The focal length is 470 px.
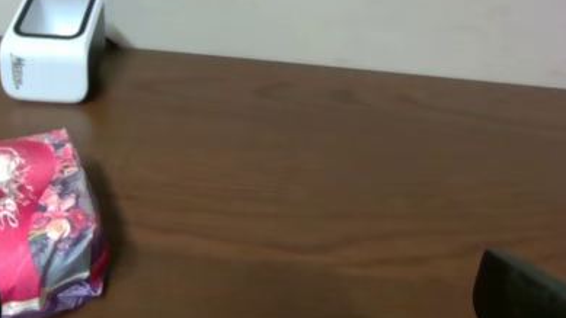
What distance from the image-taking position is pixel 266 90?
0.54 m

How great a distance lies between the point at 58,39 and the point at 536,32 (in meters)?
0.55

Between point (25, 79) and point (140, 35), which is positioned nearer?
point (25, 79)

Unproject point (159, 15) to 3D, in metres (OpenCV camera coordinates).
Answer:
(-0.157, -0.183, 0.575)

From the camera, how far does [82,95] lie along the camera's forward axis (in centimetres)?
45.5

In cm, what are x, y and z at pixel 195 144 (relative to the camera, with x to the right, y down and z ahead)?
(-8.2, -1.4, 43.2)

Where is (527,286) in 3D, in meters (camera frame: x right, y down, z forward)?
(0.041, 0.022, 0.087)

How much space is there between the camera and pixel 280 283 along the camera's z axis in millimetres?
314

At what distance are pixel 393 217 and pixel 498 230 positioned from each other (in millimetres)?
81

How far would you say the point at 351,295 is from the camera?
12.43 inches

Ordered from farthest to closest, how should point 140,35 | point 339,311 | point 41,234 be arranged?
point 140,35, point 339,311, point 41,234

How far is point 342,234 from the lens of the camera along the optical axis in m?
0.36

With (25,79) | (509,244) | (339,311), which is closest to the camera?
(339,311)

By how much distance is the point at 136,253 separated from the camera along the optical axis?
315 mm

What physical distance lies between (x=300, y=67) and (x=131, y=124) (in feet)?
0.82

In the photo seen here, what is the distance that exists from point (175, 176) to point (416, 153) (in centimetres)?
23.3

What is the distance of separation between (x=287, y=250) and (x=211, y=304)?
71mm

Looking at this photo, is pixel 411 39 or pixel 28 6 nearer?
pixel 28 6

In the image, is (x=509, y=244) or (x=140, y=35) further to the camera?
(x=140, y=35)

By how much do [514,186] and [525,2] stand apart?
0.864ft

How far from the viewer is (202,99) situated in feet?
1.66

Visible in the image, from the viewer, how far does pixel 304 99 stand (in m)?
0.54

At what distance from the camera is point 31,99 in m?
0.45
